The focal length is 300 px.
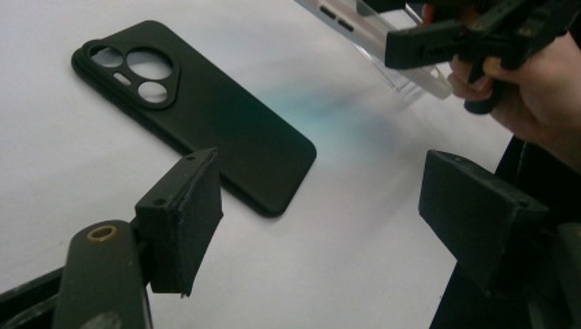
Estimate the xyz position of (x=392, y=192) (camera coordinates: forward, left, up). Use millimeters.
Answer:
(270, -93, -25)

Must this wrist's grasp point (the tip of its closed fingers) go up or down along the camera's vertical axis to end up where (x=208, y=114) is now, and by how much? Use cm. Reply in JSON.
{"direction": "up", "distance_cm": 3.6}

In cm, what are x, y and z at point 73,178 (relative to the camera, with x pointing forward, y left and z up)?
(15.6, 11.5, -0.7)

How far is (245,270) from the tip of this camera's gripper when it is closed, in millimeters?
95

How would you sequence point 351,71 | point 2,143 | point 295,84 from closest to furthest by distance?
point 2,143 → point 295,84 → point 351,71

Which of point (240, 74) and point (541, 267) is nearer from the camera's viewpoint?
point (541, 267)

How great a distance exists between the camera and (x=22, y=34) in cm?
18.0

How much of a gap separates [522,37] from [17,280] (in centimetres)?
27.5

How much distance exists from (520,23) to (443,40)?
53 millimetres

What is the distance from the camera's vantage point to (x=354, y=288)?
0.20 m

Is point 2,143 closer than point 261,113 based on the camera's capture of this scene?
Yes

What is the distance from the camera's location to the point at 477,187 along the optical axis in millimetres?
80

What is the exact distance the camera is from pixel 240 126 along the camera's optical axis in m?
0.21

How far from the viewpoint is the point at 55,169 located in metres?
0.15

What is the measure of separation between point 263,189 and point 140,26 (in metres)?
0.15

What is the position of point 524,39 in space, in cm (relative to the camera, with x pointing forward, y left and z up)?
(16.2, -12.8, 6.9)

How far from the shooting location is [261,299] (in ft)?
0.56

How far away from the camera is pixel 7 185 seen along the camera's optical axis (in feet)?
0.46

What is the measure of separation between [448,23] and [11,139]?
245 mm

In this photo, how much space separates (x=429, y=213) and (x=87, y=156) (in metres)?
0.17

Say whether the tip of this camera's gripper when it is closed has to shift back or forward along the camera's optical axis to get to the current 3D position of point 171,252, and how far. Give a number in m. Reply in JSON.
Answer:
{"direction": "back", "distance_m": 0.047}

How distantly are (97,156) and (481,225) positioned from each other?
18.3cm

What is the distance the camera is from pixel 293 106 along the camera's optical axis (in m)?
0.27

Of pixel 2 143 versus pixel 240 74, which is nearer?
pixel 2 143

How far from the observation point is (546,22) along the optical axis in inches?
6.51

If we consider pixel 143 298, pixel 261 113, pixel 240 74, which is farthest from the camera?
pixel 240 74

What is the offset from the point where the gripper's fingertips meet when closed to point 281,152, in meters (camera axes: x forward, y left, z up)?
(0.107, 0.016, 0.011)
